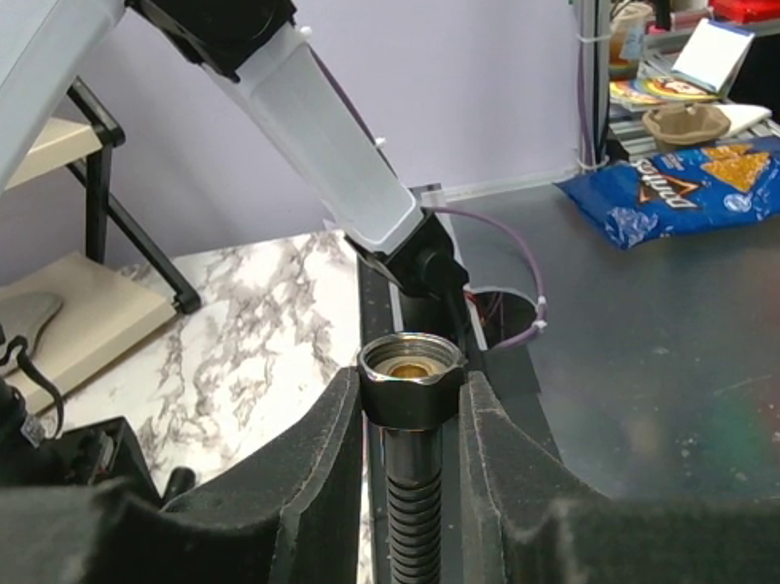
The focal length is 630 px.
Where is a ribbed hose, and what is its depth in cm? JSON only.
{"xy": [414, 508], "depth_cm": 15.0}
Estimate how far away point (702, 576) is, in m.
0.032
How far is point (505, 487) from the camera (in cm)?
8.4
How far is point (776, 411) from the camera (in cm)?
51.3
